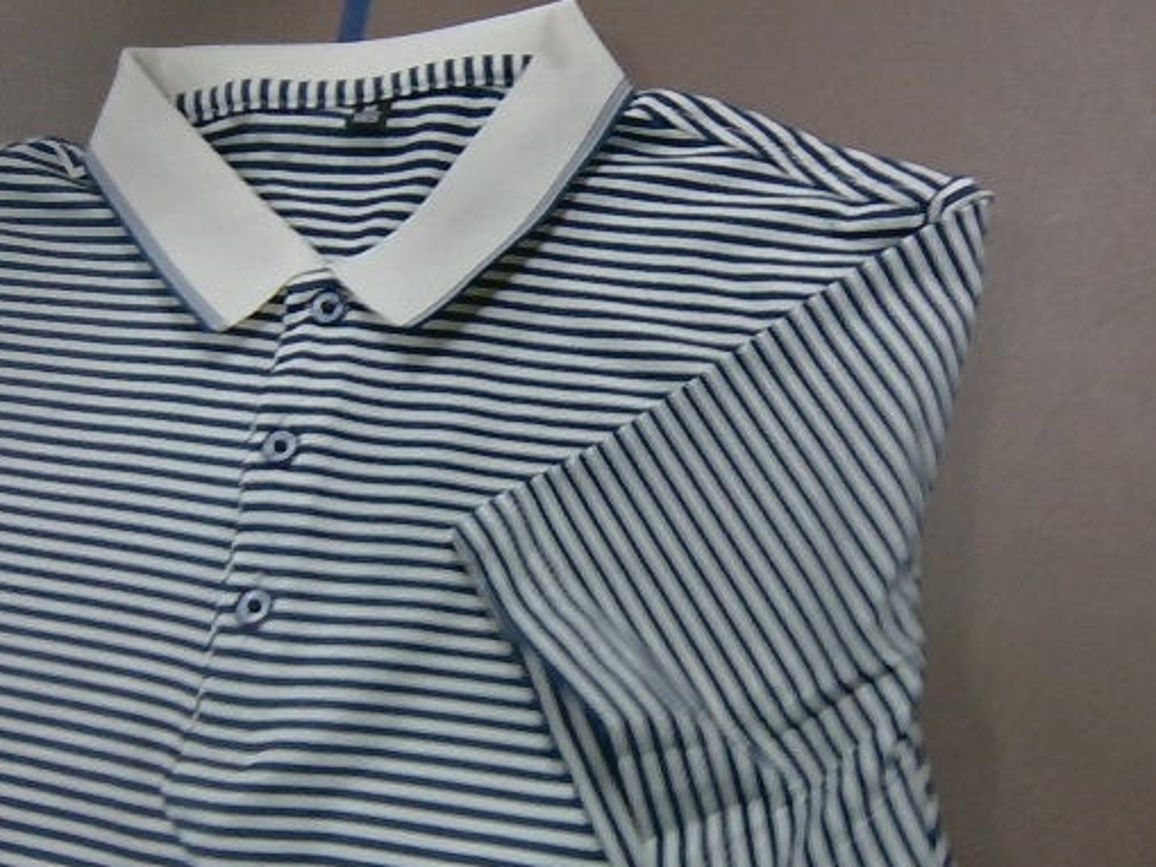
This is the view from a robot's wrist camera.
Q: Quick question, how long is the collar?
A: I'd guess 167 mm.
